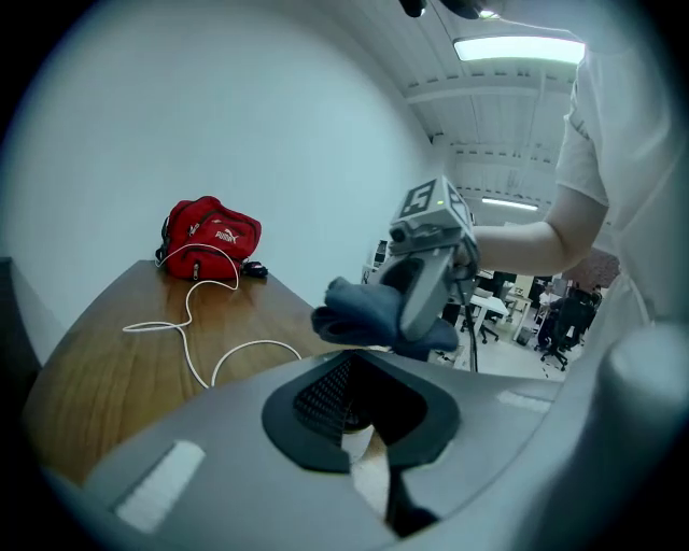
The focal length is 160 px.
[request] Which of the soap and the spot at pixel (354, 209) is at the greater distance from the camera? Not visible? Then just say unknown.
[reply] unknown
[request] Tell me the distance from the camera to the cloth. [inches] A rough figure will do. Number only. Not visible? Then just say unknown.
[reply] 4
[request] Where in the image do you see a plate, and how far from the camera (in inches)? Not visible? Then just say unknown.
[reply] unknown
[request] how far is the spot at pixel (293, 263) from the spot at pixel (354, 149) in real life
[inches] A rough figure will do. Number only.
[reply] 38
[request] What's the distance from my viewpoint to the spot at pixel (453, 145), in inches? A rough figure will do. Number only.
[reply] 81
